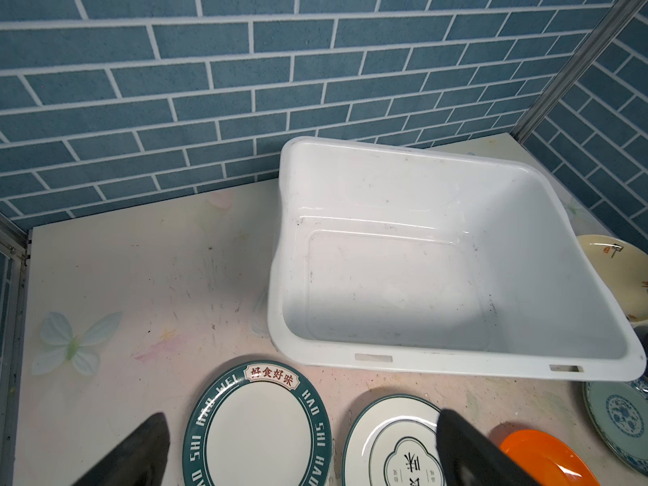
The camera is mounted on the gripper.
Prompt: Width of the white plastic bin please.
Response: around 41.4 cm

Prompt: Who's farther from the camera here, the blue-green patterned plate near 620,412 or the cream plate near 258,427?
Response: the blue-green patterned plate

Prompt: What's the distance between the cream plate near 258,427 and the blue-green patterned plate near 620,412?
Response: around 55.1 cm

